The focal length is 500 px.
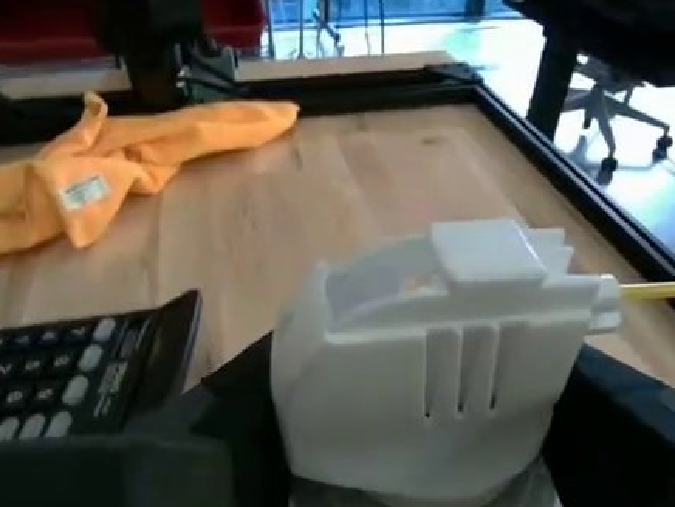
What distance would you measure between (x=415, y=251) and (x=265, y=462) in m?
0.039

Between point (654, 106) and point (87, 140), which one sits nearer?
point (87, 140)

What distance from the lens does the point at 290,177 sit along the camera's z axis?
48.4cm

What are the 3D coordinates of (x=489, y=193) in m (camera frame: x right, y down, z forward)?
(0.143, -0.057, 0.460)

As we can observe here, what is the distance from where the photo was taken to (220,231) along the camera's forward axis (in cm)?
42.0

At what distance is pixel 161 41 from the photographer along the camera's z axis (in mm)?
511

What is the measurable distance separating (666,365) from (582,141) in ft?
7.348

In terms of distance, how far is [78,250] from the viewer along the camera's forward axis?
40.5cm

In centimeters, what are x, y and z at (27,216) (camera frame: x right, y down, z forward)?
(-23.8, -2.9, 40.4)

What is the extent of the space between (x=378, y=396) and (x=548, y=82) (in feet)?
4.030

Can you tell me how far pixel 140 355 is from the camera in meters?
0.289

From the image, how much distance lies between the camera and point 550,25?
1.023m

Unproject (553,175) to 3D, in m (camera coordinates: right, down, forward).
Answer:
(0.210, -0.075, 0.470)

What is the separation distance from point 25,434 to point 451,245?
268mm

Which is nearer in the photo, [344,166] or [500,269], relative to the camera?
[500,269]

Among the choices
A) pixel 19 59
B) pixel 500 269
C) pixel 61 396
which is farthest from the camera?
pixel 19 59

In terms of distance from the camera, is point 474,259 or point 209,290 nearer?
point 474,259

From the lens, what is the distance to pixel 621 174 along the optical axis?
2.039 metres

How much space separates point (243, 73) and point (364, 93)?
0.165 meters

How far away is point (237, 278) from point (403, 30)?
349.3 cm

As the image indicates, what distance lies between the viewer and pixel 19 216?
41.2cm

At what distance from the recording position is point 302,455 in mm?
79

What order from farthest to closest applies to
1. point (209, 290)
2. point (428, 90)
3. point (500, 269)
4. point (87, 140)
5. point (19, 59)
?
1. point (19, 59)
2. point (428, 90)
3. point (87, 140)
4. point (209, 290)
5. point (500, 269)
